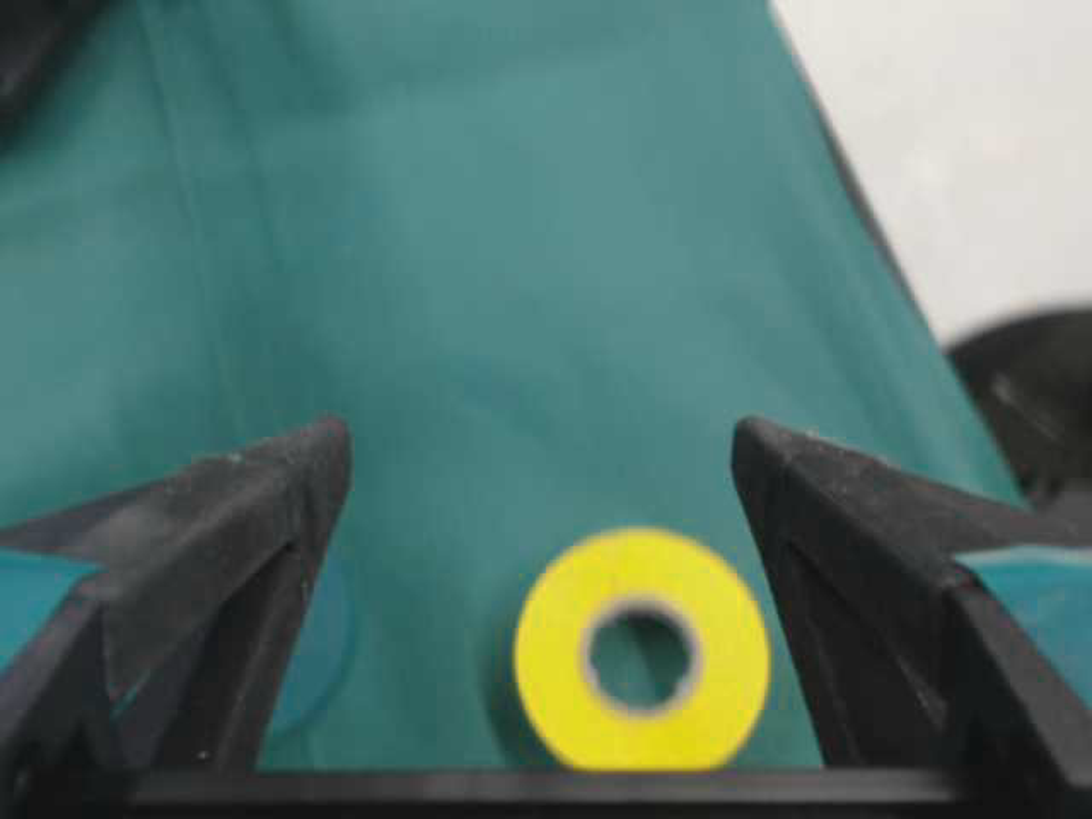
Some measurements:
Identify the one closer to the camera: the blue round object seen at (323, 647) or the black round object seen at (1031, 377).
the blue round object
